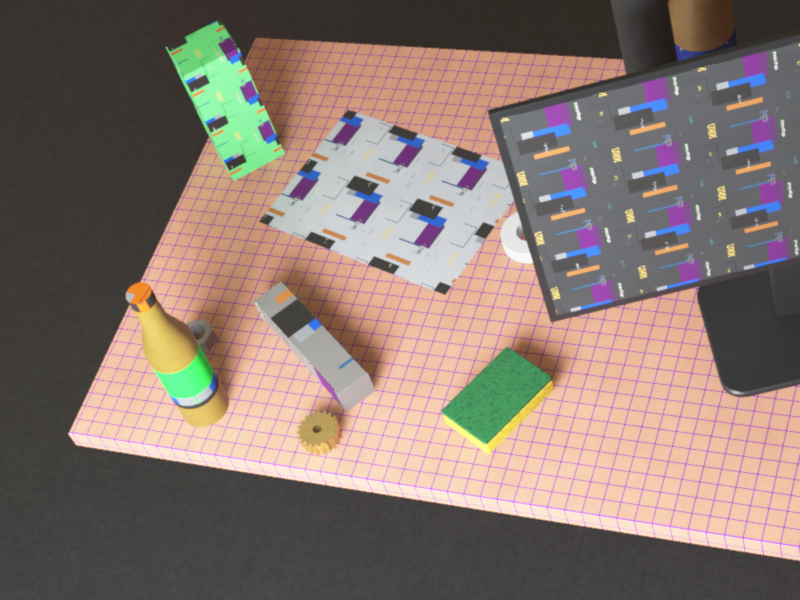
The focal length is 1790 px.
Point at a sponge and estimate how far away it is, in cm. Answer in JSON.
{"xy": [498, 399], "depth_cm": 204.2}
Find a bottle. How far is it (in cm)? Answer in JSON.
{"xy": [178, 360], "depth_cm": 205.0}
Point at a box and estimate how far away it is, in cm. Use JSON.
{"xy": [226, 99], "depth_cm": 228.6}
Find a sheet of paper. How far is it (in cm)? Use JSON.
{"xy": [394, 200], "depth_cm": 229.6}
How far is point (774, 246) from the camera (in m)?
1.919
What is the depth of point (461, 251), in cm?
221.9
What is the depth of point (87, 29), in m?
3.600
